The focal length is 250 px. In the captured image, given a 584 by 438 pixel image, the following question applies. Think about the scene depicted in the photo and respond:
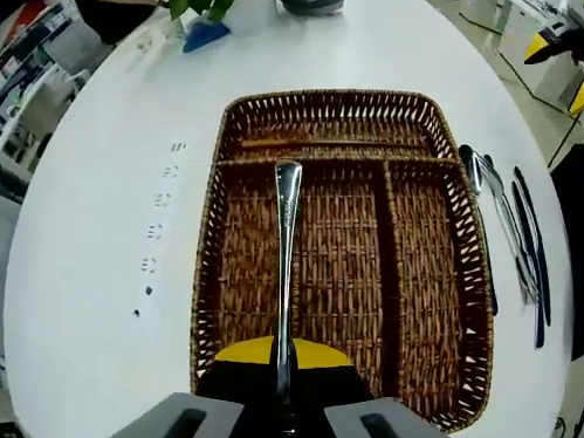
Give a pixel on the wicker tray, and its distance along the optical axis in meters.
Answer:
[236,114], 0.271 meters

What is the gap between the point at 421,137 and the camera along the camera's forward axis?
265mm

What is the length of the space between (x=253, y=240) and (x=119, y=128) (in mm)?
372

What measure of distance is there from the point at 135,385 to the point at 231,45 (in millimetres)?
613

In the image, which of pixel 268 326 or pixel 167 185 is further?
pixel 167 185

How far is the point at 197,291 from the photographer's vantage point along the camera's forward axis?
185 mm

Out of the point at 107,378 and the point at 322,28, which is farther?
the point at 322,28

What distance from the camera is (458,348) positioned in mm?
176

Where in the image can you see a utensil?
(286, 254)

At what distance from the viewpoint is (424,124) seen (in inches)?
10.42

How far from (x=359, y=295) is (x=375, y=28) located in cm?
52.7

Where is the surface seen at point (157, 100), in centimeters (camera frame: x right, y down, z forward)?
(-25.3, -22.5, 37.7)

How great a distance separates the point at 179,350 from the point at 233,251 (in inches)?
4.91

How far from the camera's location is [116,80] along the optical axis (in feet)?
1.54

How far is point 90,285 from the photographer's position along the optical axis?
10.00 inches

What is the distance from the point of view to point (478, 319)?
0.16 m

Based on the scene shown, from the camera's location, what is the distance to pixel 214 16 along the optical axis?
347 millimetres

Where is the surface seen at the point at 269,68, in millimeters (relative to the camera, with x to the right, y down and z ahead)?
(-36, -254, 360)

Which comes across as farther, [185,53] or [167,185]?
[185,53]
